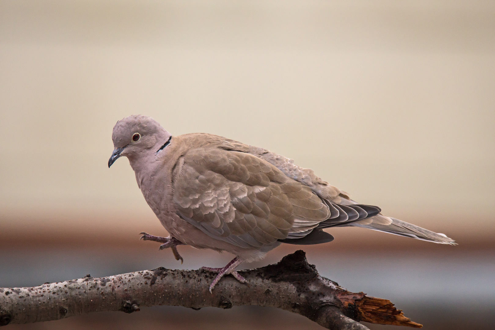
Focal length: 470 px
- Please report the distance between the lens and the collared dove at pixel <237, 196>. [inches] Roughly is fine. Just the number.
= 16
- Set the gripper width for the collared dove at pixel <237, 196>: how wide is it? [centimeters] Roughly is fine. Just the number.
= 13
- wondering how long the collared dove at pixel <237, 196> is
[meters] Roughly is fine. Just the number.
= 0.31
